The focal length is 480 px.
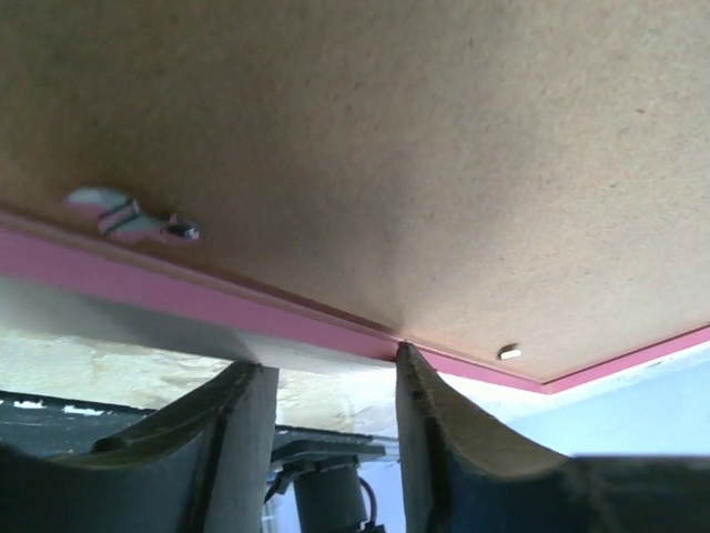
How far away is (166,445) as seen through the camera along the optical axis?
2.71 inches

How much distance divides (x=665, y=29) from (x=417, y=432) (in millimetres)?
74

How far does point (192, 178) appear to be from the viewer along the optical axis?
78 millimetres

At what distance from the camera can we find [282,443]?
0.370 m

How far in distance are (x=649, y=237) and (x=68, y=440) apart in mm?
252

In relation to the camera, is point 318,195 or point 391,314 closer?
point 318,195

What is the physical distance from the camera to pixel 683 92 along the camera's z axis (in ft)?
0.266

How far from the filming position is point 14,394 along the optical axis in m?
0.161

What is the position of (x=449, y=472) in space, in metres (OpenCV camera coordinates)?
(0.012, 0.025, 0.058)

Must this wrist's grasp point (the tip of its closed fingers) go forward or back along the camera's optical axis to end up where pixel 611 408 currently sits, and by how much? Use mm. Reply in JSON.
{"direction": "forward", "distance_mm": 477}

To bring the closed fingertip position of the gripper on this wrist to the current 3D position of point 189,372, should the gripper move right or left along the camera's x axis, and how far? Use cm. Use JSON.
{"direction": "left", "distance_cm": 5.2}

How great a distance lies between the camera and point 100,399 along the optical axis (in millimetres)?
172

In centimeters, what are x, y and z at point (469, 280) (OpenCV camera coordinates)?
(3.3, 0.4, 13.8)

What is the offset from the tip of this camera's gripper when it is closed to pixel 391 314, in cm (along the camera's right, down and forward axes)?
(1.7, -1.0, 0.3)

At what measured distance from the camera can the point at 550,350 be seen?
244mm

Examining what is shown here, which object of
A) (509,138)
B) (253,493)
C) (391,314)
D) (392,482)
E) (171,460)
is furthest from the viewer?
(392,482)

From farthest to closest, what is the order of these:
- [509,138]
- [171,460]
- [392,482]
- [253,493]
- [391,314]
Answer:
[392,482], [391,314], [253,493], [509,138], [171,460]

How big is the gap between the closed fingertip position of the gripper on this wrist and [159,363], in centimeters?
5.7

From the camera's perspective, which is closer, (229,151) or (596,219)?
(229,151)

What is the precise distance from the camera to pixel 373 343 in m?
0.161

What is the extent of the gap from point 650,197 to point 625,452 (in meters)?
0.618

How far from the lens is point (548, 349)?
0.240 metres

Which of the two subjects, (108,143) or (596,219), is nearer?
(108,143)

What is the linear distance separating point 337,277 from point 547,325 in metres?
0.118

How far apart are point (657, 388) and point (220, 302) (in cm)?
67.5

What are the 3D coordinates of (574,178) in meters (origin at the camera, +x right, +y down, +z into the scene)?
(0.046, -0.019, 0.099)
